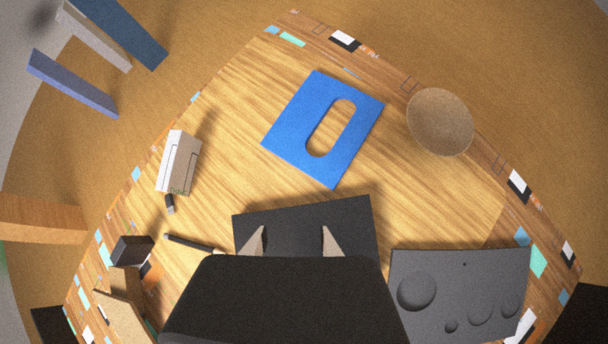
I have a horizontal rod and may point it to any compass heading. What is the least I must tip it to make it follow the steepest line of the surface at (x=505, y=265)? 0 degrees
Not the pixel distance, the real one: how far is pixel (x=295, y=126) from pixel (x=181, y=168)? 17 centimeters
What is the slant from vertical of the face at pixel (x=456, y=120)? 37 degrees
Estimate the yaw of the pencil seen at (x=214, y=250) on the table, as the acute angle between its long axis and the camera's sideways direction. 8 degrees
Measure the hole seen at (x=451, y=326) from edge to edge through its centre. 2 centimeters
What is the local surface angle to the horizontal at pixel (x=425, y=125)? 0 degrees
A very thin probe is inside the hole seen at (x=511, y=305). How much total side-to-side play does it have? 4 centimeters
